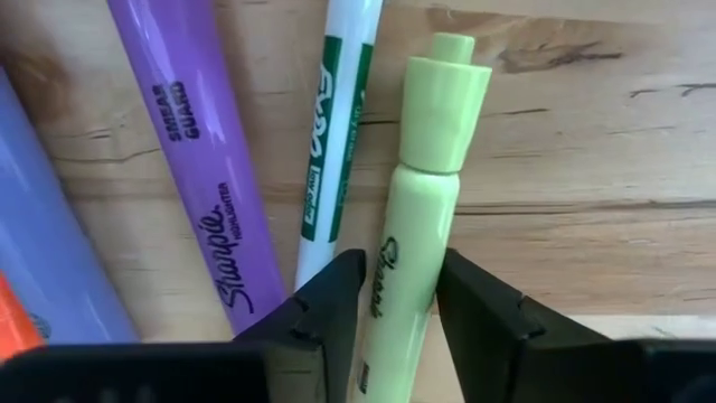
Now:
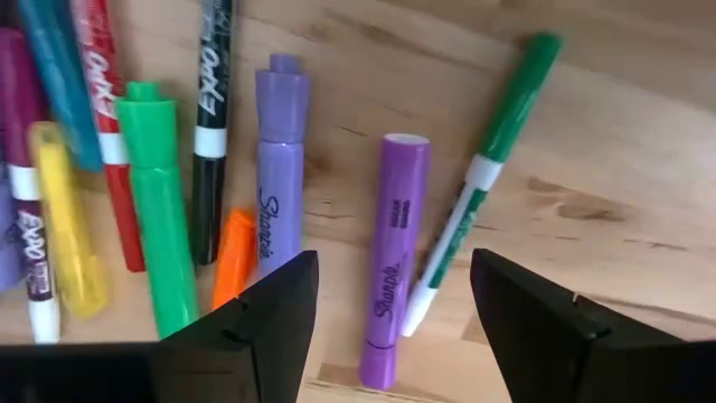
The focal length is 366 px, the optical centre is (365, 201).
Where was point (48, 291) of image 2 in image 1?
out of view
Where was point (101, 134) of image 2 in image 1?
out of view
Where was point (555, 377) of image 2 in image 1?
on the gripper
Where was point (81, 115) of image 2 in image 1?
out of view
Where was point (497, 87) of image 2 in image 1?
out of view
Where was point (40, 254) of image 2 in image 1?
out of view
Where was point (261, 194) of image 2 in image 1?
out of view
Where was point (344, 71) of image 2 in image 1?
out of view
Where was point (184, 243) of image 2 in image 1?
out of view
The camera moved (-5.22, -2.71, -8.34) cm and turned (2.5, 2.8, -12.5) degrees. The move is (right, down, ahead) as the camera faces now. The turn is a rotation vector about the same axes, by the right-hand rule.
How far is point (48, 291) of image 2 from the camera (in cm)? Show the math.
Match in image 1: out of view, so can't triangulate
Estimated depth ≈ 15.3 cm
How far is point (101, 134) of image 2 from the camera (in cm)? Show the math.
Match in image 1: out of view, so can't triangulate
Estimated depth ≈ 12.4 cm
